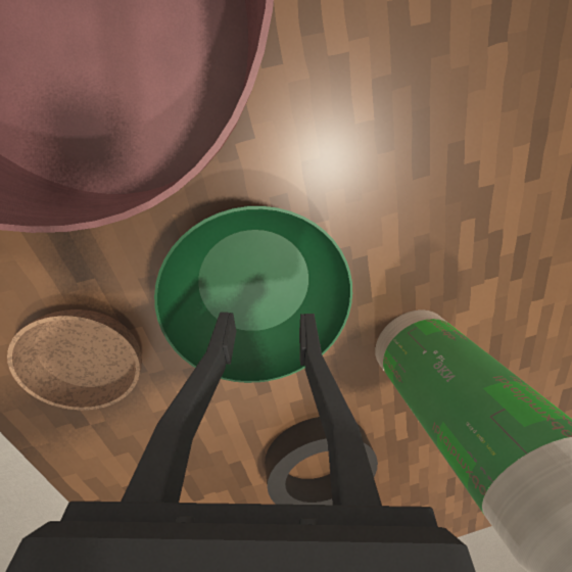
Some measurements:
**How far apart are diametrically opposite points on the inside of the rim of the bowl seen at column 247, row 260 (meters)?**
0.116 meters

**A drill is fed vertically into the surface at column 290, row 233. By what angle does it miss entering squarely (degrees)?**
50 degrees

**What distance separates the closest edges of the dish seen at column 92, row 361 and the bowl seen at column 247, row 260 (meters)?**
0.036 meters

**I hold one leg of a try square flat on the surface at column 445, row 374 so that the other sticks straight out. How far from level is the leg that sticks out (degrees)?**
0 degrees

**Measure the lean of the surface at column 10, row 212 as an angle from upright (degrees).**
2 degrees

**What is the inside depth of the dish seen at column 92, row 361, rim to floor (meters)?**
0.016 meters

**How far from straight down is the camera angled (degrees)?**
26 degrees

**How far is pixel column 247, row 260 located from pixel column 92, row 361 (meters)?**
0.137 meters

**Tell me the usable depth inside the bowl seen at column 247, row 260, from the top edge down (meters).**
0.034 meters

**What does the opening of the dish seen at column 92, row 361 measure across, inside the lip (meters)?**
0.073 meters

